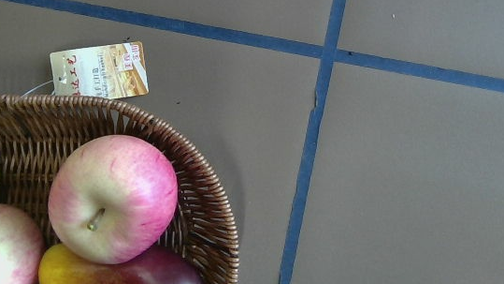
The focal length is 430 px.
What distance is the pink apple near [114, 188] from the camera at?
263 mm.

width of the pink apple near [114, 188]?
75 mm.

